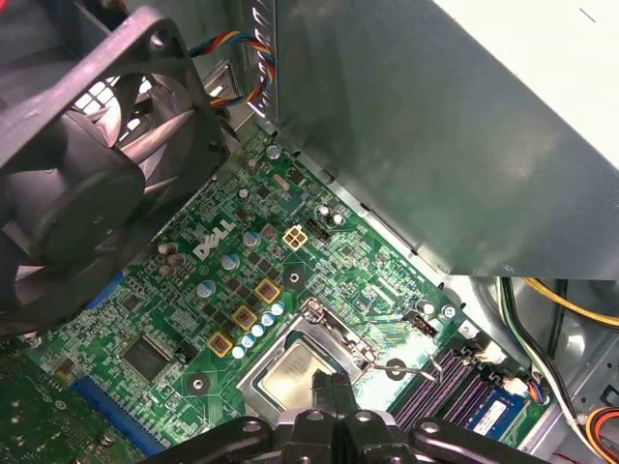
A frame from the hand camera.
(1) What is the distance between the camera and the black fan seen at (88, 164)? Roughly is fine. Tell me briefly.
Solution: 10 centimeters, roughly.
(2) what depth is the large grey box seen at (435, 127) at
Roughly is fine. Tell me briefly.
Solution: Close to 11 centimeters.
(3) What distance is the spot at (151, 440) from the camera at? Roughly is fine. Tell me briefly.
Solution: About 19 centimeters from the camera.
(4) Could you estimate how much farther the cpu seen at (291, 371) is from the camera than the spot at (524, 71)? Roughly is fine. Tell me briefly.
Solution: 12 centimeters more distance.
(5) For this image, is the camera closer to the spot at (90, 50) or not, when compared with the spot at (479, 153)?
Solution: Yes.
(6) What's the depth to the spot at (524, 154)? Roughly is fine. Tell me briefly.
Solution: Depth: 9 centimeters.
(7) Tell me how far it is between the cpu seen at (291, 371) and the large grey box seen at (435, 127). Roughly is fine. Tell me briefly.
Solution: Around 14 centimeters, point to point.
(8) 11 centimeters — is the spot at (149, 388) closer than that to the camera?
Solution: No.
